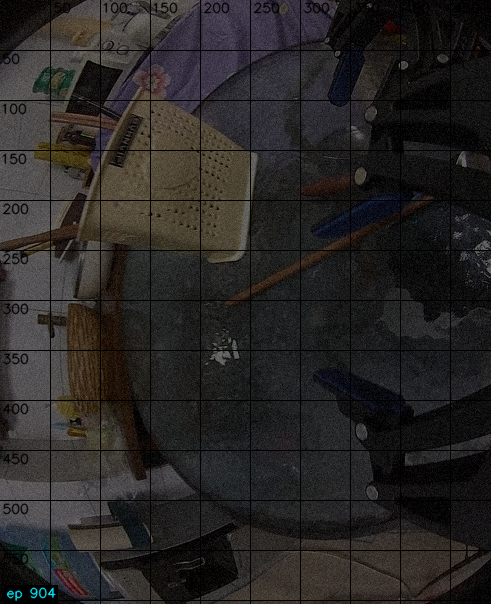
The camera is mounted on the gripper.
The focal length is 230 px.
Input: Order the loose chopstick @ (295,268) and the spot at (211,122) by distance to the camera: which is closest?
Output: Of the loose chopstick @ (295,268) and the spot at (211,122), the camera is closer to the loose chopstick @ (295,268).
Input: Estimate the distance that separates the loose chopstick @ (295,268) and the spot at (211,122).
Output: Measured in 3D, the distance from the loose chopstick @ (295,268) to the spot at (211,122) is 362 mm.
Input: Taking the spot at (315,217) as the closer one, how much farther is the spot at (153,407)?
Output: Depth-wise, the spot at (153,407) exceeds the spot at (315,217) by 192 mm.
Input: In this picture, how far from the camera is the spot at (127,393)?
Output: The range from the camera to the spot at (127,393) is 562 mm.
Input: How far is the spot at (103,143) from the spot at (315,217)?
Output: Going straight from the spot at (103,143) to the spot at (315,217) covers 1068 mm.
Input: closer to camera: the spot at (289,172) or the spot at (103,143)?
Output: In the depth comparison of the spot at (289,172) and the spot at (103,143), the closer one is the spot at (289,172).
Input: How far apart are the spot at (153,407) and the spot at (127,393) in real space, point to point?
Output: Straight-line distance, the spot at (153,407) to the spot at (127,393): 273 mm.
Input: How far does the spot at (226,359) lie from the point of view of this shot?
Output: The picture puts the spot at (226,359) at a depth of 240 mm.
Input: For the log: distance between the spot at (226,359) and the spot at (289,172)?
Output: The distance of the spot at (226,359) from the spot at (289,172) is about 204 mm.
